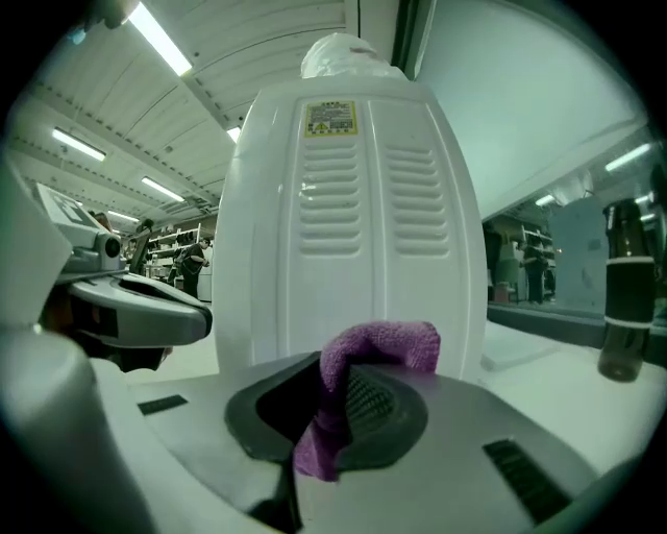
- the purple cloth seen at (x=380, y=345) range from camera: 8.1 cm
- closest to lens, the surface at (x=206, y=173) or the surface at (x=430, y=166): The surface at (x=430, y=166)
- estimated depth of the surface at (x=380, y=175): 12.9 cm
- spatial distance the surface at (x=359, y=202) to the purple cloth seen at (x=380, y=345): 11.2 cm
